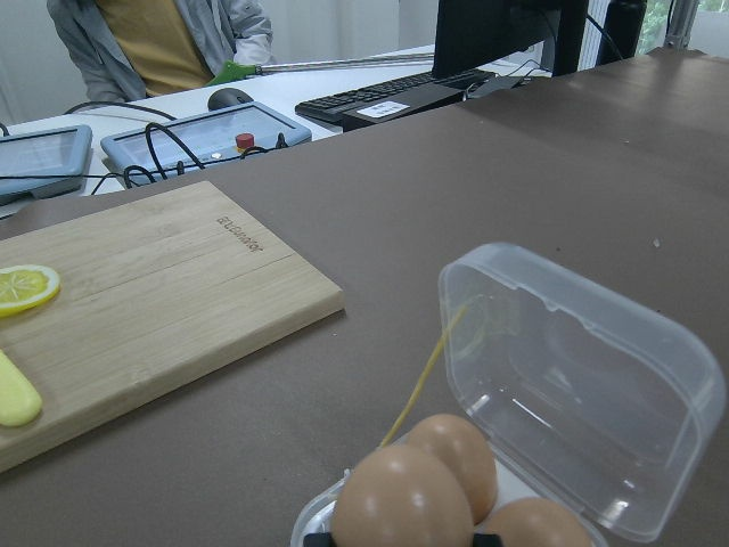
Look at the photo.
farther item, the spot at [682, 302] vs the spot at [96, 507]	The spot at [682, 302].
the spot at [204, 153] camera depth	82.6 cm.
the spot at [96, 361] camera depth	32.0 cm.
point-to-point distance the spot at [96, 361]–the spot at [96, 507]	9.2 cm.
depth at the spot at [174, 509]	25.8 cm.
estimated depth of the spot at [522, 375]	23.2 cm.
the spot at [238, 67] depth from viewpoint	132.8 cm.
